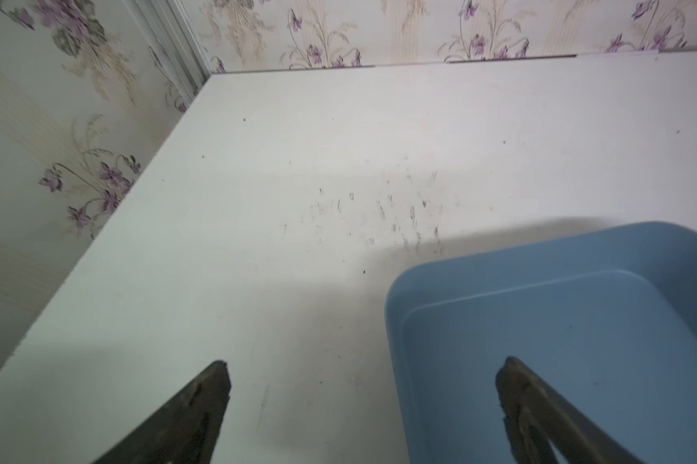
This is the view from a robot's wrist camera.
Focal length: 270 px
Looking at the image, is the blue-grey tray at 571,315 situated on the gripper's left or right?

Right.

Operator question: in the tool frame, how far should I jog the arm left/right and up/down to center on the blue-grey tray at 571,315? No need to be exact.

Right 13 cm, then down 4 cm.

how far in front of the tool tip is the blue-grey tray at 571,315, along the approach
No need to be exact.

About 6 cm.

